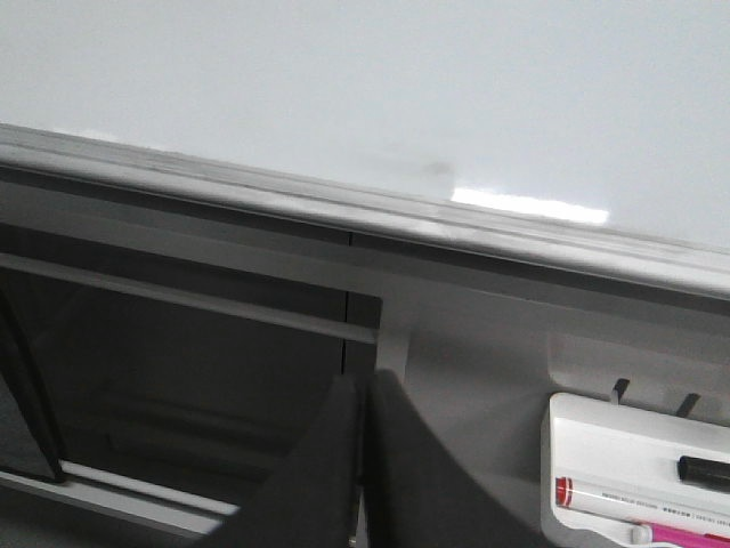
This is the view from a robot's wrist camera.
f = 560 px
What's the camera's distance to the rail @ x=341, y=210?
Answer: Close to 26.2 cm.
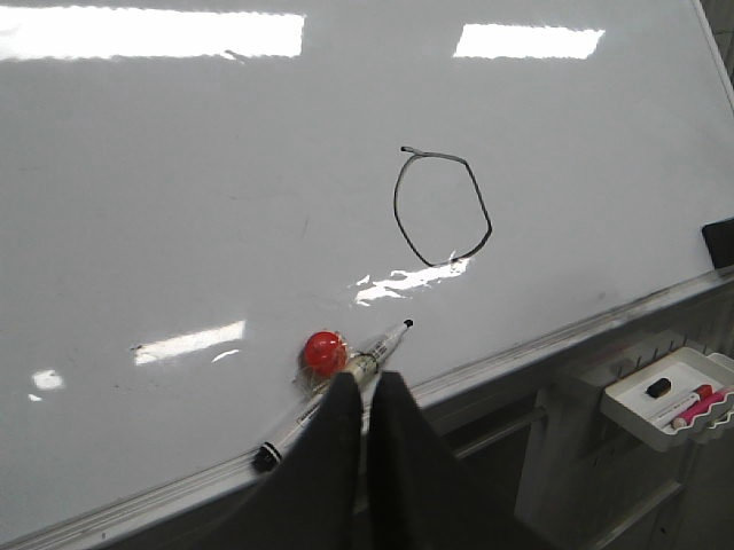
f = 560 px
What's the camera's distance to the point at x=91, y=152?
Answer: Close to 32.3 cm.
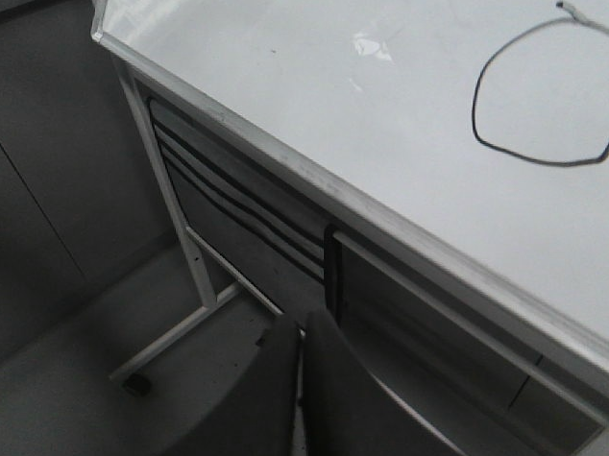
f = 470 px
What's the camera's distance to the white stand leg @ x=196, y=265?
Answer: Close to 107.4 cm.
